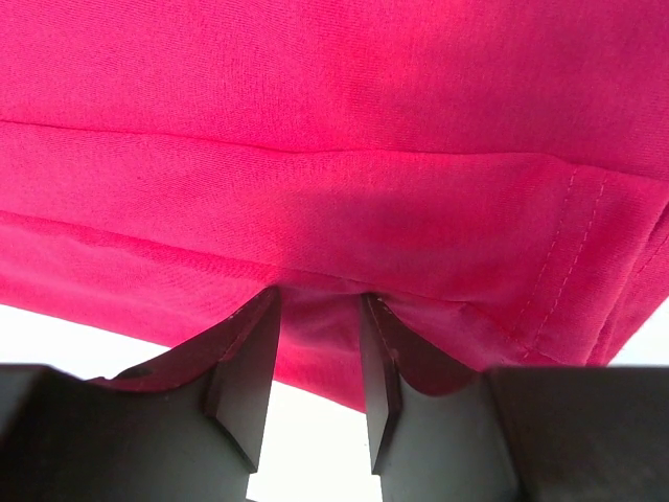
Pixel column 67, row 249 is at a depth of 164 millimetres.
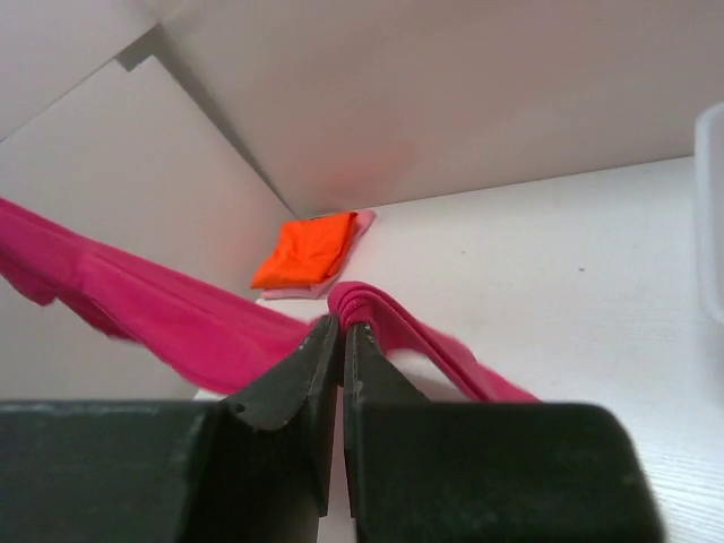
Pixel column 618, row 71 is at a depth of 610 millimetres.
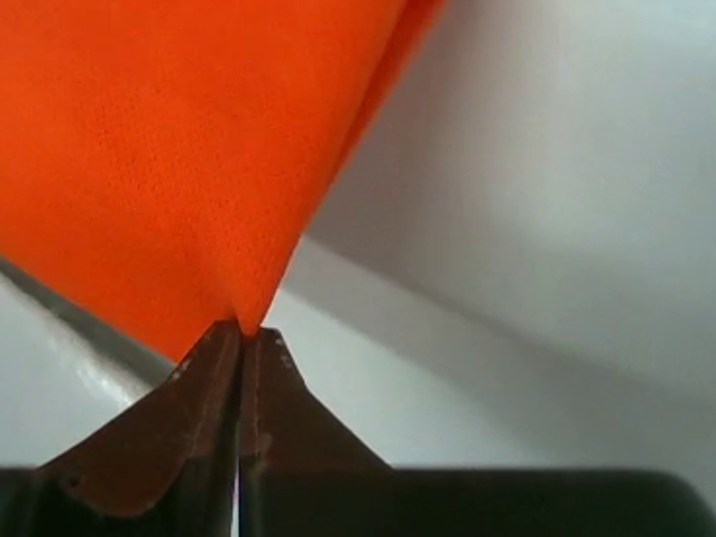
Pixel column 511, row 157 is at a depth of 179 millimetres.
